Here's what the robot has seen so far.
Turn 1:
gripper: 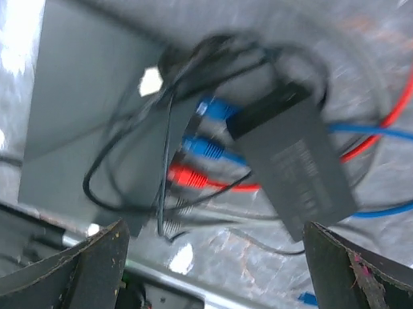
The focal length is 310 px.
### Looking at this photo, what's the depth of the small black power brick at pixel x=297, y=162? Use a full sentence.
The estimated depth of the small black power brick at pixel x=297, y=162 from the camera is 20.4 cm.

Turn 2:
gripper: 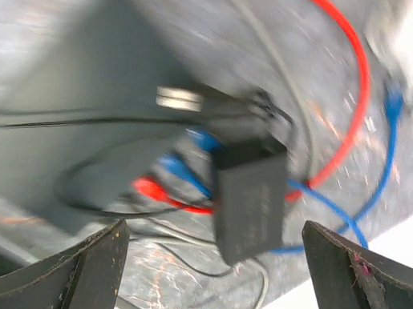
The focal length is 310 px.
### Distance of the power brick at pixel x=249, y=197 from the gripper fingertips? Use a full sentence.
The separation between the fingertips and the power brick at pixel x=249, y=197 measures 10.2 cm.

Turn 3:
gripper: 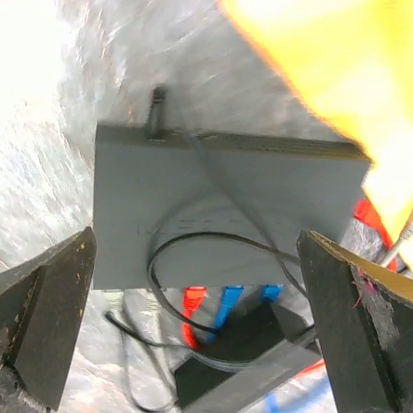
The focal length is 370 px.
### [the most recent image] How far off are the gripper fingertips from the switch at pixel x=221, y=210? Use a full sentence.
The Euclidean distance from the gripper fingertips to the switch at pixel x=221, y=210 is 6.3 cm.

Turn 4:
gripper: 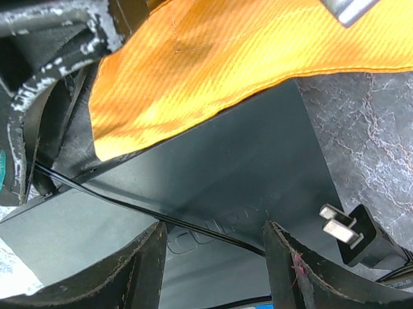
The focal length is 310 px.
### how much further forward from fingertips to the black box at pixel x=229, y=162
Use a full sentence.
Ignoring sideways offset, the black box at pixel x=229, y=162 is ahead of the fingertips along the gripper's axis by 1.9 cm.

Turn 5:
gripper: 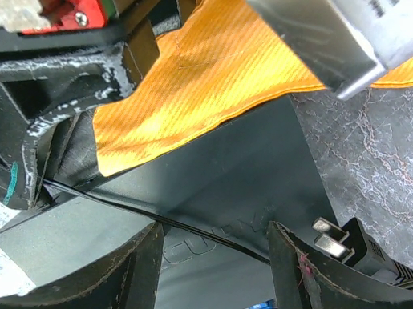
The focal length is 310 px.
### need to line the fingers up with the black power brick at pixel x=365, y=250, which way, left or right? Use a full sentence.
Compared with the jaws, the black power brick at pixel x=365, y=250 is off to the right.

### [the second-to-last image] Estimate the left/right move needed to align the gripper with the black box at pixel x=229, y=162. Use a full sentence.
Measured sideways from the fingers, the position of the black box at pixel x=229, y=162 is 0.6 cm to the right.

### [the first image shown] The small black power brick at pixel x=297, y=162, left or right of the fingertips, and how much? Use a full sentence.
The sideways correction needed to align the end effector with the small black power brick at pixel x=297, y=162 is 5.3 cm to the right.

